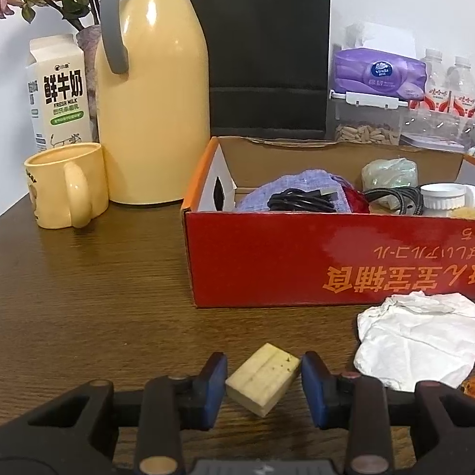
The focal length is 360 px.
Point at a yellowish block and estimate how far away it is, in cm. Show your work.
Pixel: (261, 381)
Edge pixels: (245, 362), (284, 393)
Span in the image = √((284 - 245)² + (393 - 362)²) = 50 px
True span ≈ 2.2 cm
Depth = focal length · true span / span in the image = 360 · 2.2 / 50 = 15.8 cm
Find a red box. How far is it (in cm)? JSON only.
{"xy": [244, 259], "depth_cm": 22.3}
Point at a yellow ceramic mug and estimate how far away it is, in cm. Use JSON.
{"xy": [65, 178], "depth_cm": 32.5}
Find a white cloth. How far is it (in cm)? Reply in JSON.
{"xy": [414, 337], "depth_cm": 20.8}
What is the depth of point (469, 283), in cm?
24.5
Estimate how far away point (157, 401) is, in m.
0.085
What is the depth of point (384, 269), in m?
0.233
